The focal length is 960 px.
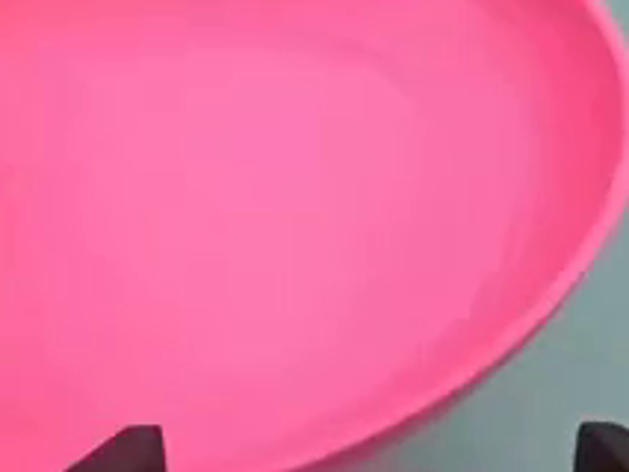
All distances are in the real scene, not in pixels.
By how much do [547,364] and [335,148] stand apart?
0.124 meters

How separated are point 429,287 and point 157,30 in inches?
3.97

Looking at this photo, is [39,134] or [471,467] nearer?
[39,134]

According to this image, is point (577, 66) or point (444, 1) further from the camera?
point (444, 1)

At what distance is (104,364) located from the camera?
182mm

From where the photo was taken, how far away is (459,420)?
286mm

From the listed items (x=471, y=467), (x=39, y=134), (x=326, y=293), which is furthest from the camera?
(x=471, y=467)

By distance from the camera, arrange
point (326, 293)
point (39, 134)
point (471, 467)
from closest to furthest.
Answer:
point (326, 293), point (39, 134), point (471, 467)

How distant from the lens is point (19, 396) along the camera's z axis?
179 millimetres

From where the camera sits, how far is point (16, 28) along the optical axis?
0.761ft

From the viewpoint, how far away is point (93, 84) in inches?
8.96

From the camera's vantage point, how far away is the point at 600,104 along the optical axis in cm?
18.3

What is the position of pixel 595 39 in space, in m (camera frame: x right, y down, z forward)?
(0.054, -0.038, 0.193)

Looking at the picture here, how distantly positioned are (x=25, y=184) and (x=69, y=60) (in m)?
0.035

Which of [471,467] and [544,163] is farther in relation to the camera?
[471,467]

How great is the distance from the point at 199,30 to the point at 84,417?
0.105 meters

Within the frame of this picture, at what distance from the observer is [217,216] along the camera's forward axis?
204 millimetres

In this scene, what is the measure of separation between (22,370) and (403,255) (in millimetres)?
77

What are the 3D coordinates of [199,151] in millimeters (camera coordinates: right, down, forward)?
(-26, -18, 216)

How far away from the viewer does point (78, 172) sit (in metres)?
0.215

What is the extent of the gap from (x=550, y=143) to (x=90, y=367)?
9.9 centimetres

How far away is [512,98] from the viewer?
0.202m

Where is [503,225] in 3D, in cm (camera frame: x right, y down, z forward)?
(3.5, -0.2, 18.3)
